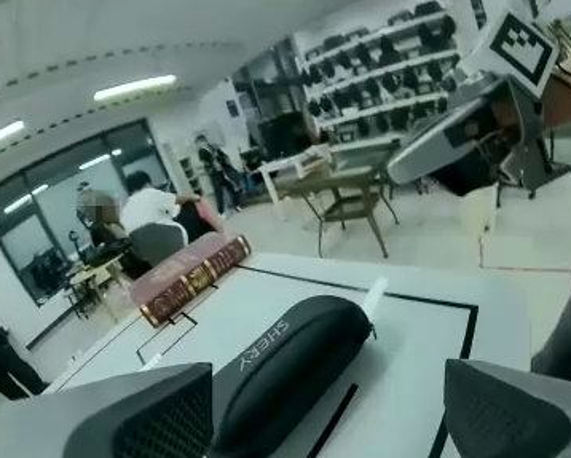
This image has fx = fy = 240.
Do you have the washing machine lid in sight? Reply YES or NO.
NO

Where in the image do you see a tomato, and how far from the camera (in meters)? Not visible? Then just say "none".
none

